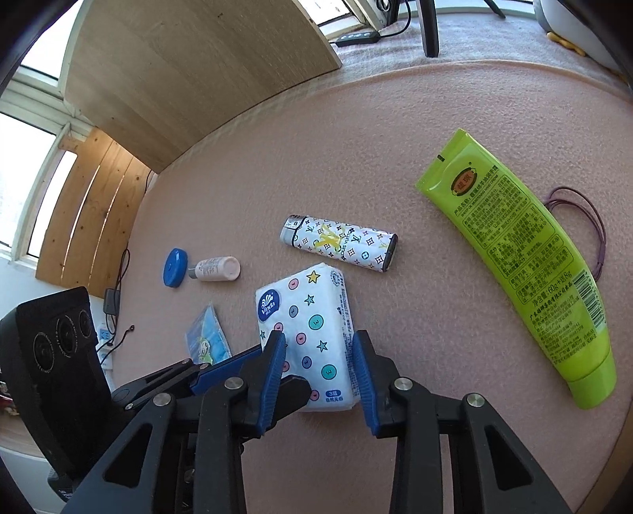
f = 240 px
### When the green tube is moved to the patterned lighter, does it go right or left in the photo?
left

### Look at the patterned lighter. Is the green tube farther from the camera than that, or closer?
closer

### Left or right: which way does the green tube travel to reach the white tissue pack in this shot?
left

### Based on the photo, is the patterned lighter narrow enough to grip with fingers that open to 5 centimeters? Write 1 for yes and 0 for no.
1

